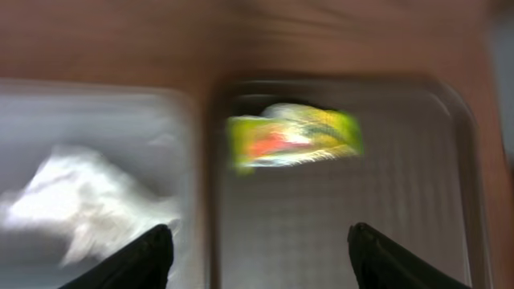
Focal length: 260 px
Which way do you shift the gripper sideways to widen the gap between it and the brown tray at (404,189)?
left
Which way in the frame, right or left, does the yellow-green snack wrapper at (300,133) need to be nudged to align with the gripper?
left
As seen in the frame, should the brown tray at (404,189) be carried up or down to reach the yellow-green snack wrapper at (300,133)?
up
